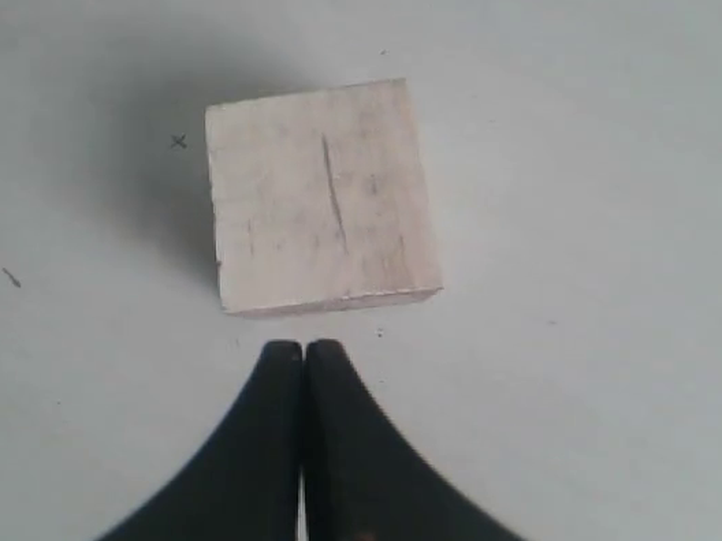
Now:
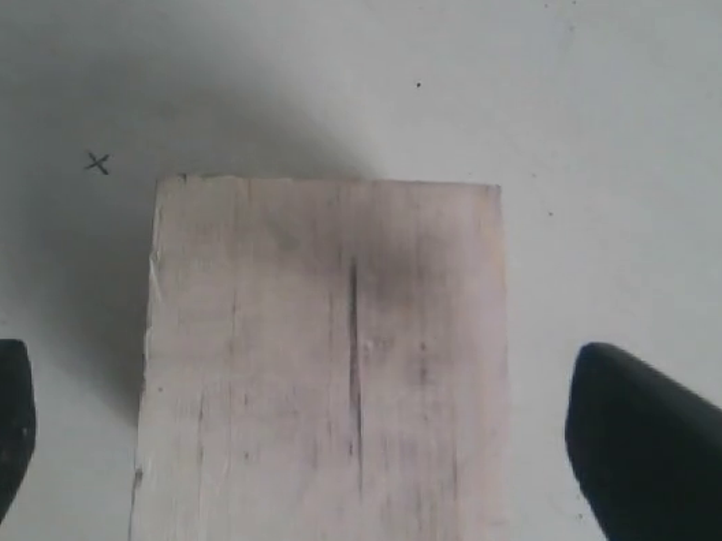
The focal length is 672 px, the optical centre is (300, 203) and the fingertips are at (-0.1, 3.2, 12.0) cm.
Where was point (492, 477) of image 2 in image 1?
[425, 240]
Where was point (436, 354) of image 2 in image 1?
[379, 177]
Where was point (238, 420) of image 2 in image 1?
[270, 228]
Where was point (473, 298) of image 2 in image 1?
[397, 142]
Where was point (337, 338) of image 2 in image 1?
[320, 177]
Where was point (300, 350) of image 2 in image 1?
[299, 186]
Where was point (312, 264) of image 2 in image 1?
[299, 139]
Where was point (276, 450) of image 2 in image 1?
[294, 241]
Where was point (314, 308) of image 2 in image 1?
[304, 163]
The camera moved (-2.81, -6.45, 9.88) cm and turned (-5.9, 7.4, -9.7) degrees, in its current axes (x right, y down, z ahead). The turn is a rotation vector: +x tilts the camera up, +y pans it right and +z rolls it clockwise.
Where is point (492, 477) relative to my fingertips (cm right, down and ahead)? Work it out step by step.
In image 1: (425, 240)
Lens distortion: small
With the camera's turn undone = (425, 240) rotated by (5.9, -7.4, 9.7) degrees = (335, 184)
Shift in y = 184 - 477 = -293 px
Pixels from centre = 184 - 203 = -19 px
Depth = (focal length * move down - pixels from centre * move ahead) / shift = (672 * (-6.45) - (-19) * 9.88) / (-293) = (-4334.4 - (-187.72)) / (-293) = -4146.68 / (-293) = 14.2 cm
Right of the camera = (x - centre x) * depth / focal length = (492 - 300) * 14.2 / 672 = 4.1 cm
Down from the camera = (y - centre y) * depth / focal length = (477 - 203) * 14.2 / 672 = 5.8 cm
Offset = (right, down, depth) - fingertips = (4.1, 5.8, 14.2) - (-0.1, 3.2, 12.0) = (4.2, 2.6, 2.2) cm
Is that point where the fingertips would close? no
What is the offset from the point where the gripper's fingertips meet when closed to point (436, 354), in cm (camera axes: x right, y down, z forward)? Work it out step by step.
In image 1: (379, 177)
Lens distortion: small
With the camera's turn undone = (379, 177) rotated by (5.9, -7.4, 9.7) degrees = (302, 114)
Shift in y = 114 - 354 = -240 px
Pixels from centre = 114 - 203 = -89 px
Depth = (focal length * move down - pixels from centre * move ahead) / shift = (672 * (-6.45) - (-89) * 9.88) / (-240) = (-4334.4 - (-879.32)) / (-240) = -3455.08 / (-240) = 14.4 cm
Right of the camera = (x - centre x) * depth / focal length = (436 - 300) * 14.4 / 672 = 2.9 cm
Down from the camera = (y - centre y) * depth / focal length = (354 - 203) * 14.4 / 672 = 3.2 cm
Offset = (right, down, depth) - fingertips = (2.9, 3.2, 14.4) - (-0.1, 3.2, 12.0) = (3.0, 0.0, 2.4) cm
Is that point where the fingertips would close? no
